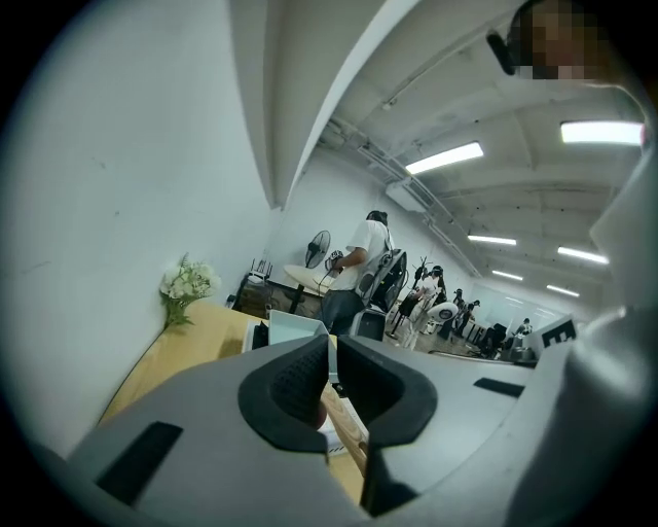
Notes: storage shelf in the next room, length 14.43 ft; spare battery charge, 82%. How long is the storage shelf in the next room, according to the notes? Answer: The storage shelf in the next room is 14.43 ft long.
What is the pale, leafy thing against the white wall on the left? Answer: A bunch of white flowers
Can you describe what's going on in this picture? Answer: A fisheye view looks past a grey and black gripper into a long white room with bright ceiling lights. A person in a white T-shirt wearing a bulky backpack stands at a pale table, and several other people are farther back. A wooden surface against the left wall has some items on it.
Of the two, the point at 218,258 and the point at 293,326, which is closest to the camera? Answer: point at 293,326
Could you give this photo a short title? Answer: Gripper's view of a busy white workroom
